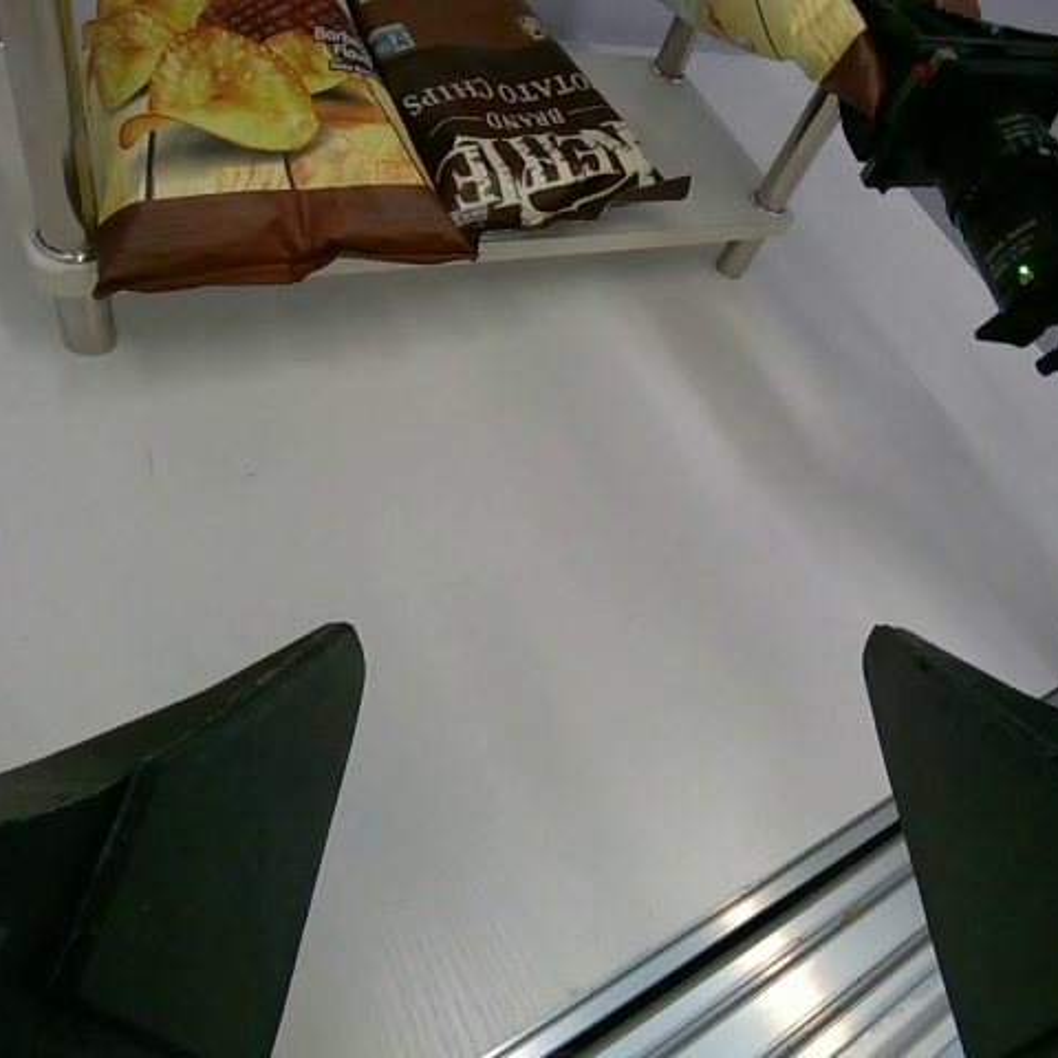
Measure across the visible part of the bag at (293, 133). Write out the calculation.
Actual size ≈ 13.7 cm
Edge pixels: (97, 149), (401, 125)
Size in pixels = sqrt((401 - 97)^2 + (149 - 125)^2) = 305 px
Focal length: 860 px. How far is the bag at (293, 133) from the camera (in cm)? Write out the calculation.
Distance from the camera = focal length * actual size / size in pixels = 860 * 13.7 / 305 = 38.6 cm
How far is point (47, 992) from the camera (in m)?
0.07
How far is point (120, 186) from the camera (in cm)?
37.6
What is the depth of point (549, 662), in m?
0.45
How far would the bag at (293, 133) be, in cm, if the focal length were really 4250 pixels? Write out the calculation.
Distance from the camera = focal length * actual size / size in pixels = 4250 * 13.7 / 305 = 190.9 cm
